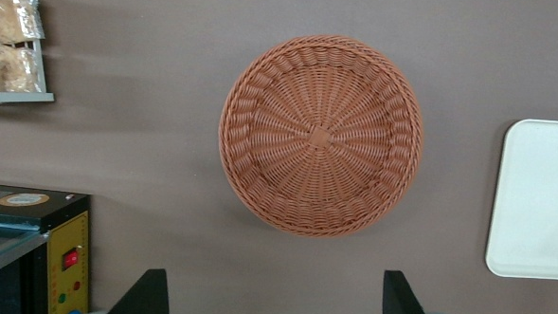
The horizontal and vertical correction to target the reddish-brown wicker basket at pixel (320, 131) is four centimetres right and two centimetres up.
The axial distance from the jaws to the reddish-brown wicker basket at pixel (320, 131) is forty-one centimetres.
